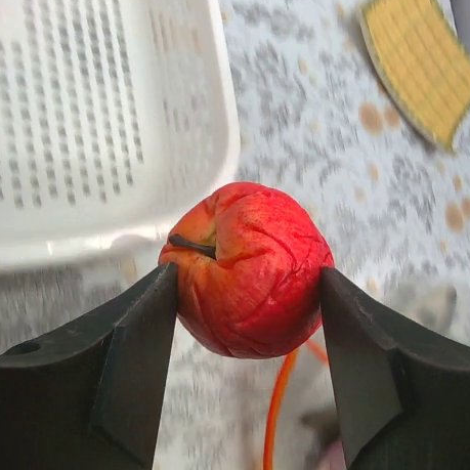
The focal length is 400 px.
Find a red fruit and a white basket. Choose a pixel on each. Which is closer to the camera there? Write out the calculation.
Red fruit: at (250, 252), depth ~ 13.0 cm
White basket: at (86, 126), depth ~ 28.9 cm
Comparison: 13.0 < 28.9
Closer to the camera: red fruit
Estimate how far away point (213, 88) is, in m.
0.272
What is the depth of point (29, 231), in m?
0.257
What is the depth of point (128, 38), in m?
0.319
